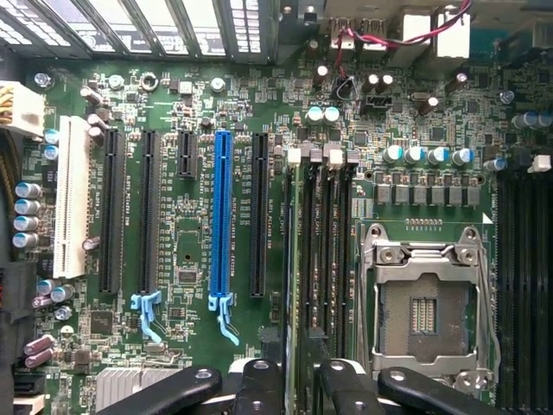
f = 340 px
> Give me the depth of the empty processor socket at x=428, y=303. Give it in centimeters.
It's roughly 19.4 centimeters from the lens.
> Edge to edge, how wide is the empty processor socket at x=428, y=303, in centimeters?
It measures about 4.7 centimeters.
